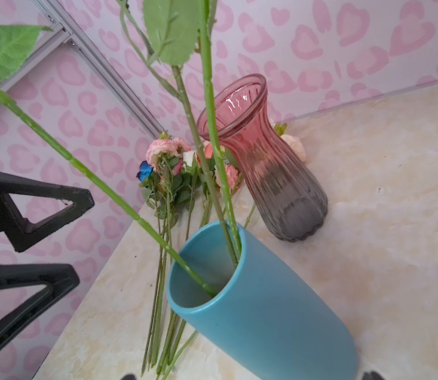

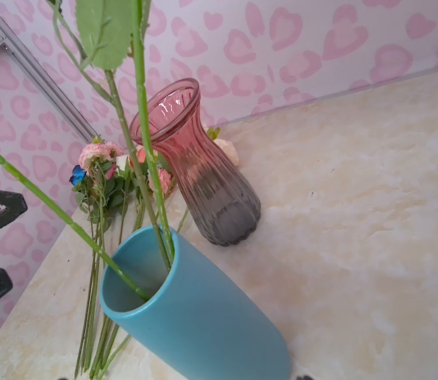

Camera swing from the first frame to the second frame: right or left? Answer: right
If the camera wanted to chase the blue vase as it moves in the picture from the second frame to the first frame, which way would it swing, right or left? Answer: right
